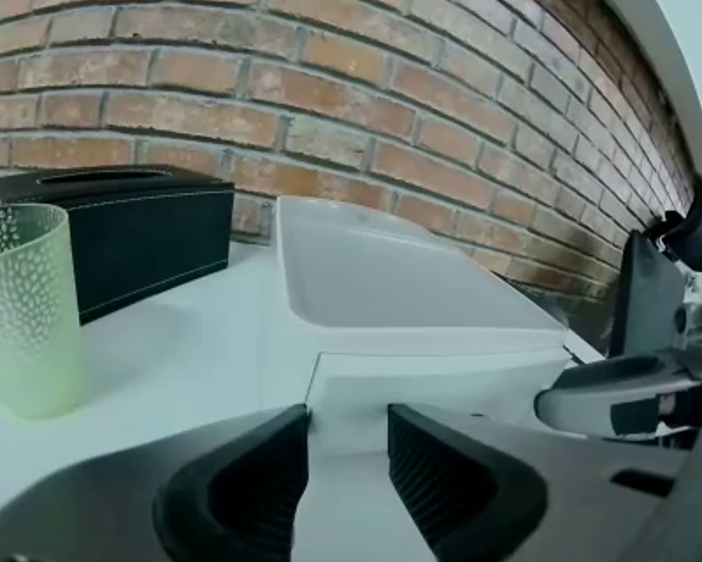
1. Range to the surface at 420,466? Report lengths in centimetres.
~7.9 centimetres
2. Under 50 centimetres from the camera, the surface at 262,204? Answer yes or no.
Yes
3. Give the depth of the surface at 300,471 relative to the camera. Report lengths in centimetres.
~8.9 centimetres
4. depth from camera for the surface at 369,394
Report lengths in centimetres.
~11.2 centimetres
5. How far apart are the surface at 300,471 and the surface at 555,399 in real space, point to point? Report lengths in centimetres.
~15.7 centimetres
